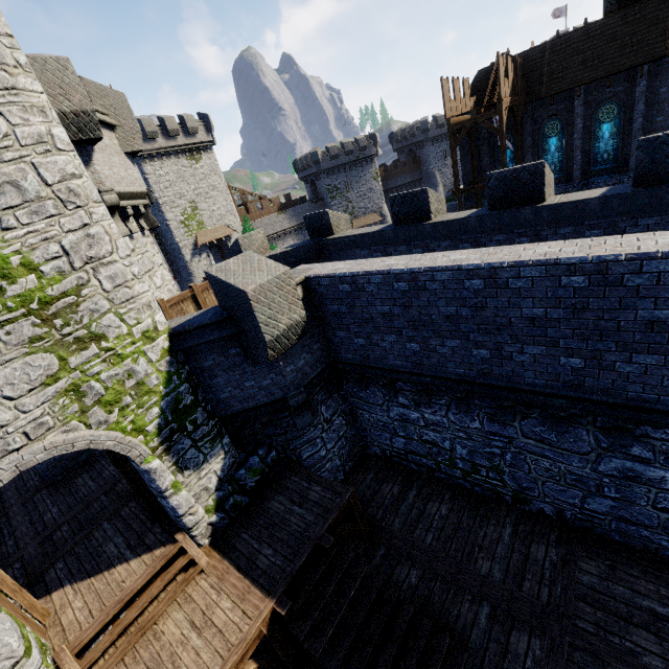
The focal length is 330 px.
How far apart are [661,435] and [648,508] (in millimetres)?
1995

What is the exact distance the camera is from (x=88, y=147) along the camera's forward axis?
9.62 metres

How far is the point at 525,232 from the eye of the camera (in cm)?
879

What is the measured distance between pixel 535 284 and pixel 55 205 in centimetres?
827

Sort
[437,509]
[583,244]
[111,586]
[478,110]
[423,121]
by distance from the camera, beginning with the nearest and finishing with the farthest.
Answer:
[583,244] < [111,586] < [437,509] < [478,110] < [423,121]

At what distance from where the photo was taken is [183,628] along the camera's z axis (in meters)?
6.63

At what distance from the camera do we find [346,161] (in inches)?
2052

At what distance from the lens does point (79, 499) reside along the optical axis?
11031 millimetres

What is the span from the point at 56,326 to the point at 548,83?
99.7ft

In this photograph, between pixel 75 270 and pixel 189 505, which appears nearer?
pixel 75 270

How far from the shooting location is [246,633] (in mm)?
6223

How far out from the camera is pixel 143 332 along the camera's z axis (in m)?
7.01

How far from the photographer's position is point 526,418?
747 centimetres

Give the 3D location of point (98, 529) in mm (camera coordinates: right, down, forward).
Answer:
(-6243, 5163, 8859)

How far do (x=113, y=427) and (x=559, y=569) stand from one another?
10083 mm

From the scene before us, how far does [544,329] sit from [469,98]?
983 inches

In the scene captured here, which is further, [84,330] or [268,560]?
[268,560]

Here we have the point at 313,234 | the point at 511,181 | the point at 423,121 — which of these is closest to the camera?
the point at 511,181

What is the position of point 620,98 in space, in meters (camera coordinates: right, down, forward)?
(17.84, -14.71, 20.88)

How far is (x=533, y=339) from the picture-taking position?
6.00 meters

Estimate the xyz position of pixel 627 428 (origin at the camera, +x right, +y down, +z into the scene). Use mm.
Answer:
(5201, 1660, 5934)

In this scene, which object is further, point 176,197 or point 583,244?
point 176,197

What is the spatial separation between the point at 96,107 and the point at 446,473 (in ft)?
51.8
